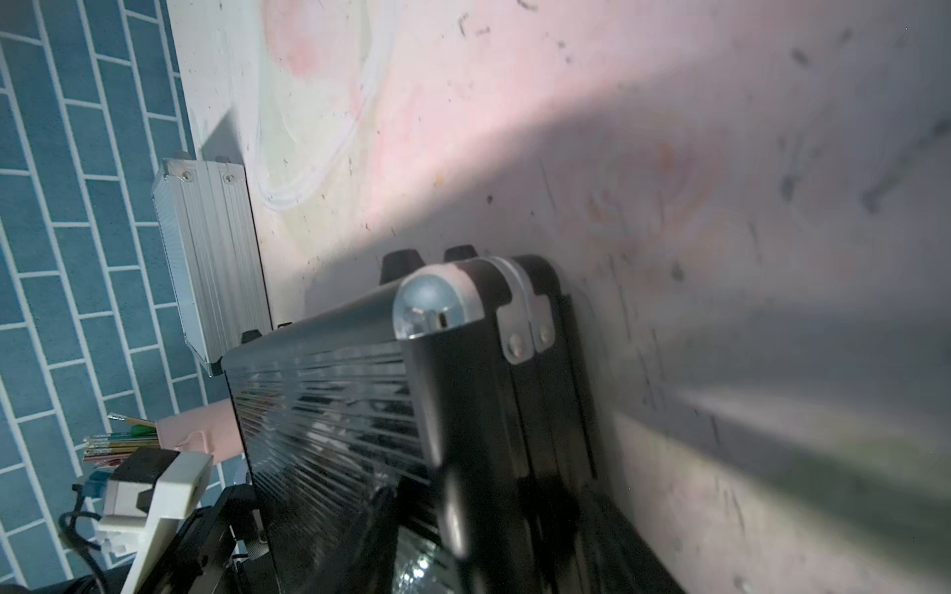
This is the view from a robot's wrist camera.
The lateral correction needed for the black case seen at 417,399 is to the left.
